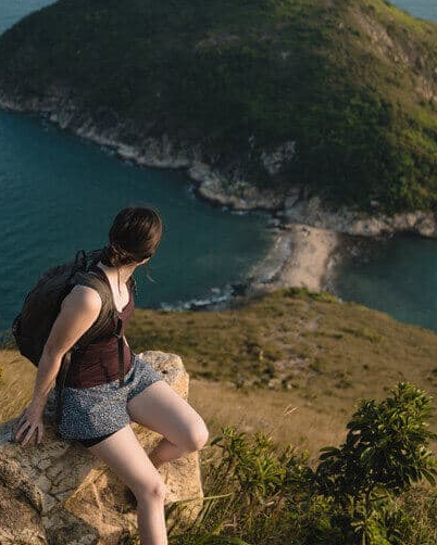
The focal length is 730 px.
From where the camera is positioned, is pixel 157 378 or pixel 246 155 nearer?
pixel 157 378

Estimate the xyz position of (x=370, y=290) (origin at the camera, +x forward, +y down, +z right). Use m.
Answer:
(60.89, 1.47, 12.49)

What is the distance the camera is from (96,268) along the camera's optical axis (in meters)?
5.86

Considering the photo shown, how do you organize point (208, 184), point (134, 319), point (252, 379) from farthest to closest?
1. point (208, 184)
2. point (134, 319)
3. point (252, 379)

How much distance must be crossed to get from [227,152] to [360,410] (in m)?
70.1

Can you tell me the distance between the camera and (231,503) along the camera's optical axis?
277 inches

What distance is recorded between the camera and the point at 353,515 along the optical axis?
648 cm

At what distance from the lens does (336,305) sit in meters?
54.3

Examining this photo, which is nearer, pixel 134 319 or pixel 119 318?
pixel 119 318

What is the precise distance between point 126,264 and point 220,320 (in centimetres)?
4286

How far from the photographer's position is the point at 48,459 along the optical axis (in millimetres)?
6080

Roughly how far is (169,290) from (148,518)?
168 feet

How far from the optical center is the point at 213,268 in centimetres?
6049

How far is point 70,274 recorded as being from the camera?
18.8ft

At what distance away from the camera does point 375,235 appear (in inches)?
2673

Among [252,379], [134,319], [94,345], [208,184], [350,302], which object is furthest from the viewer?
[208,184]

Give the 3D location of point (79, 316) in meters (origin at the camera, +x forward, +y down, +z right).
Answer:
(5.48, 0.33, -1.05)

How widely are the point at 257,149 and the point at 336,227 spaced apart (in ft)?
41.9

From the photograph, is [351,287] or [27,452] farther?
[351,287]

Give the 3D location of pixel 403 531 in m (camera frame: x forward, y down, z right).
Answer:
(6.56, 2.29, 1.64)

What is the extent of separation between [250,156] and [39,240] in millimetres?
24016

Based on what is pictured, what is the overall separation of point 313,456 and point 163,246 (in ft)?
160

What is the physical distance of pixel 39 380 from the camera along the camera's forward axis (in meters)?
5.71
